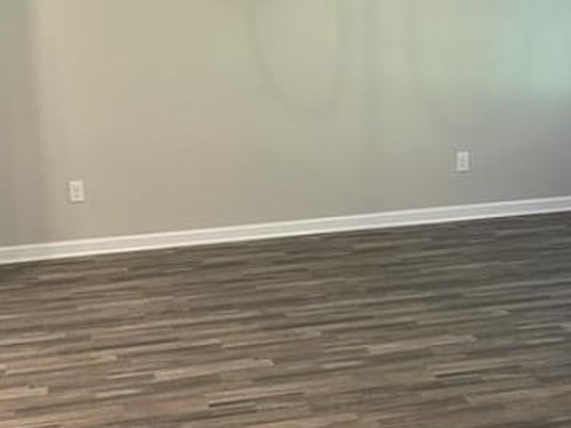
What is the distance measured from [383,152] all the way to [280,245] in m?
0.85

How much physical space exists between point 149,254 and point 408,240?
56.6 inches

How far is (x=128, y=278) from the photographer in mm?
5143

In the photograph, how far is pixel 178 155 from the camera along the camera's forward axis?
18.7ft

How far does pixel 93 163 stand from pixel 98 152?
7 cm

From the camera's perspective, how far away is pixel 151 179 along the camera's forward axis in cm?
569

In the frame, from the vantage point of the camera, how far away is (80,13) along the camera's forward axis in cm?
543

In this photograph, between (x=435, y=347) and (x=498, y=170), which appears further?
(x=498, y=170)

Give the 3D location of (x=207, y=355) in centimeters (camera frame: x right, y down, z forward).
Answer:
(-31, 56, 398)

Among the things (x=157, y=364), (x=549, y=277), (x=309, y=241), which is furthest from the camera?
(x=309, y=241)

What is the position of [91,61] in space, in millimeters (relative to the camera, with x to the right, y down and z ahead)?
(-1031, -815, 5497)

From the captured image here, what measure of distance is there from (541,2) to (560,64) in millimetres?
396

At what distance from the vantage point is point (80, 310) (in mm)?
4636

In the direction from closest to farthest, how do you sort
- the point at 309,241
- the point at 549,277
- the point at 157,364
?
the point at 157,364 < the point at 549,277 < the point at 309,241

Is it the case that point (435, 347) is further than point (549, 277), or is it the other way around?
point (549, 277)

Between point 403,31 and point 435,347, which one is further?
point 403,31

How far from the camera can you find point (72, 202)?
5.62m

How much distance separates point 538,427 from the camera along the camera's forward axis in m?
3.19

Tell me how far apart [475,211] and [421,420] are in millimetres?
3012

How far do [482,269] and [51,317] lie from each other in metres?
2.08

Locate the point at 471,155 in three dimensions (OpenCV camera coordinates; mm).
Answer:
(1120, -353, 6067)

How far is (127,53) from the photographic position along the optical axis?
5519 millimetres

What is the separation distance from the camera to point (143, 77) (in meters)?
5.56
